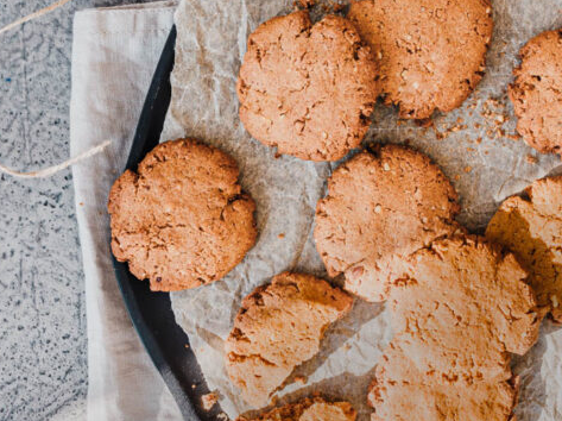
**Say the depth of the parchment paper near (x=455, y=142).**
419 millimetres.

**Say the depth of the cookie with cracked surface near (x=462, y=307).**
400 millimetres.

**Say the depth of the point at (x=360, y=370).**
419 millimetres.

**Say the depth of the point at (x=338, y=408).**
409 millimetres.

**Say the depth of the point at (x=423, y=19).**
400 millimetres.

